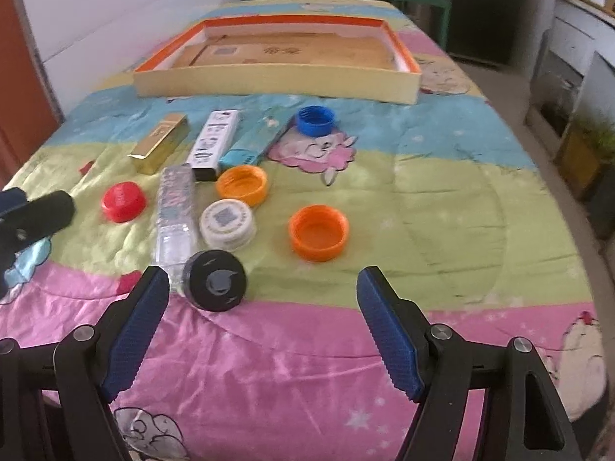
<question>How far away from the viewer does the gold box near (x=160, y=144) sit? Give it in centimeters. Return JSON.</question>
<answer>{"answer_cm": 22}</answer>
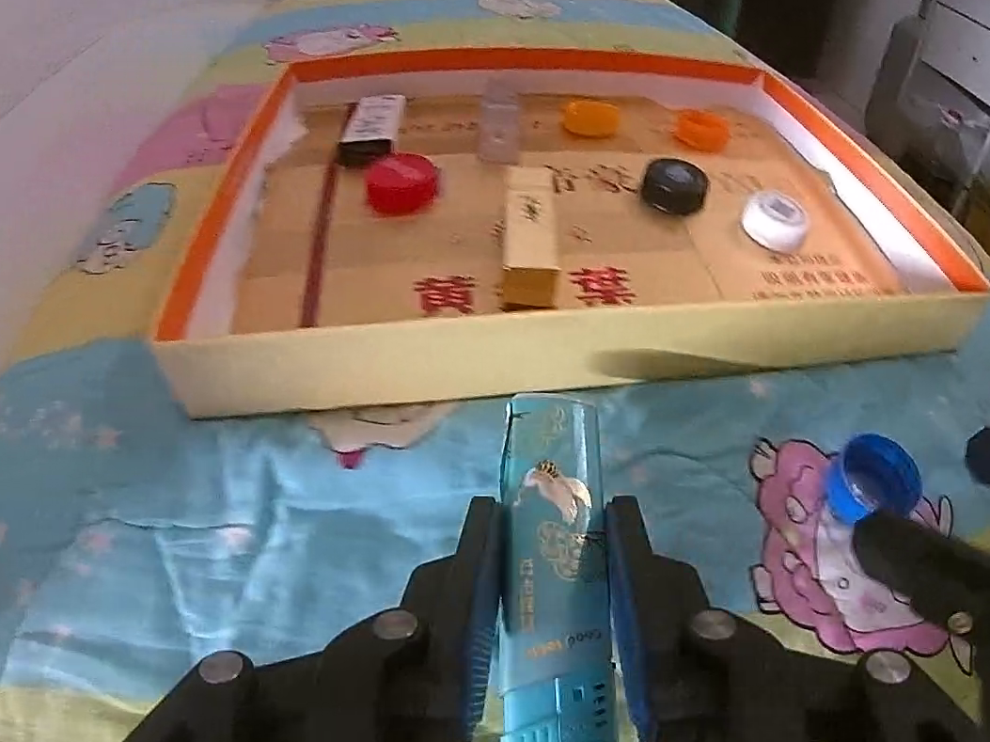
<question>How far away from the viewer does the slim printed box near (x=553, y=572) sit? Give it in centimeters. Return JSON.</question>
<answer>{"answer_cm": 11}</answer>
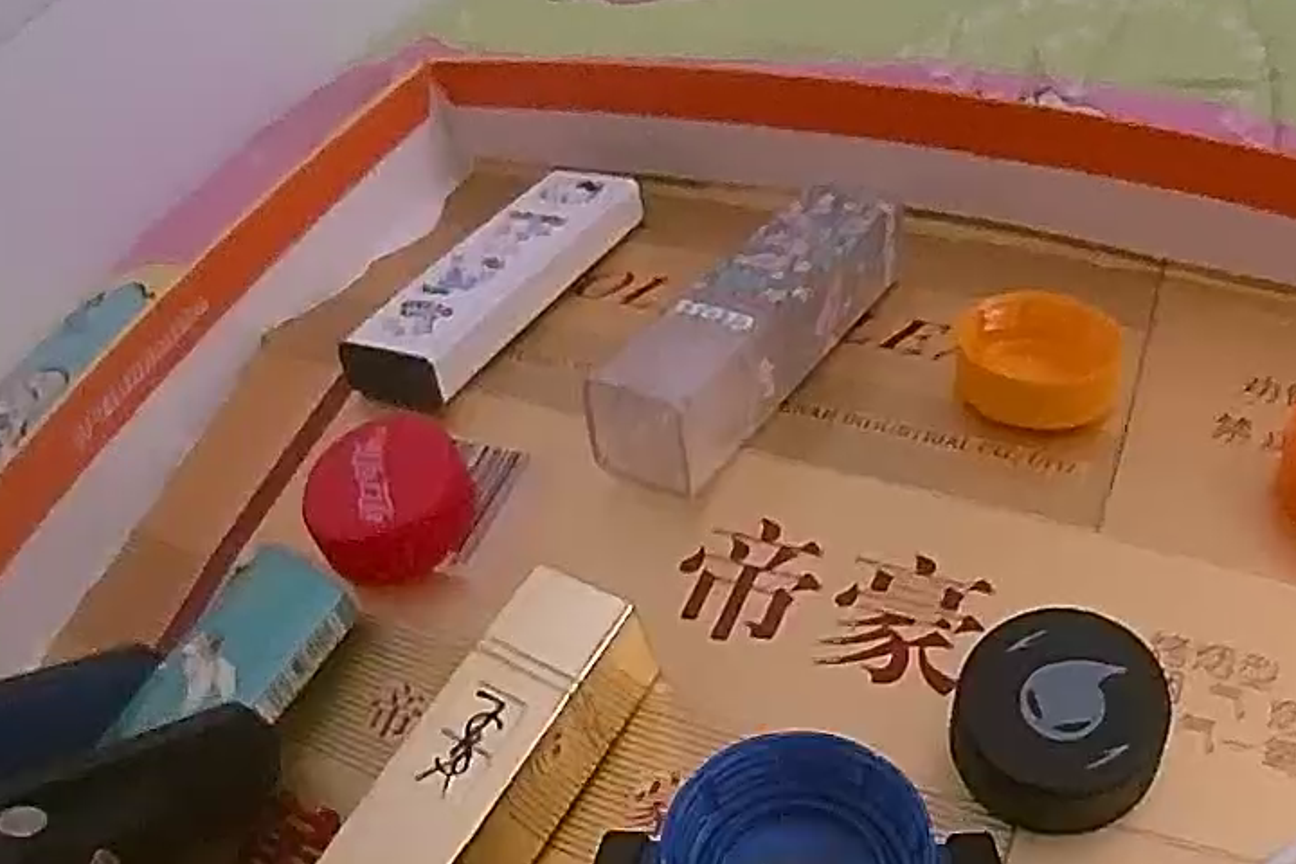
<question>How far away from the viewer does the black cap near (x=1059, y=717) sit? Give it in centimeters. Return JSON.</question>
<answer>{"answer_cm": 14}</answer>
